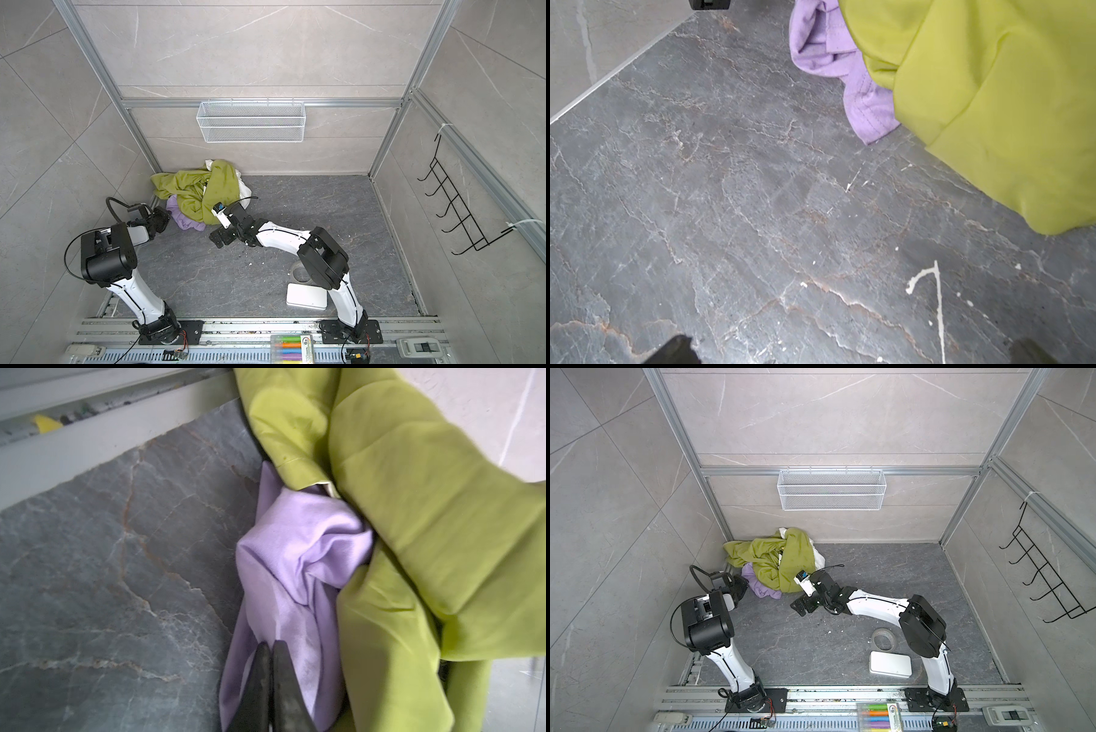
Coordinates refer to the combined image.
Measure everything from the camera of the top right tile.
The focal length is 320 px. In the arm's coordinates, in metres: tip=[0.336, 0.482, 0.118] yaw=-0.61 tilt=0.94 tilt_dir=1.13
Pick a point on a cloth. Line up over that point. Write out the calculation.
Cloth: at (826, 40)
Going straight down, the gripper lands at: (890, 342)
Gap right in the image ≈ -0.037 m
Gap up in the image ≈ 0.203 m
Image right, in the arm's axes = (cos(yaw), sin(yaw)) = (cos(-0.61), sin(-0.61)) = (0.820, -0.573)
Image up, in the arm's axes = (-sin(yaw), cos(yaw)) = (0.573, 0.820)
Move = gap right × image right + gap up × image up = -0.037 × (0.820, -0.573) + 0.203 × (0.573, 0.820) = (0.086, 0.188) m
New position = tip + move = (0.336, 0.482) + (0.086, 0.188) = (0.422, 0.670) m
Distance to move = √(0.086² + 0.188²) = 0.207 m
Lined up already (within 0.02 m)? 0.207 ≥ 0.02, so no
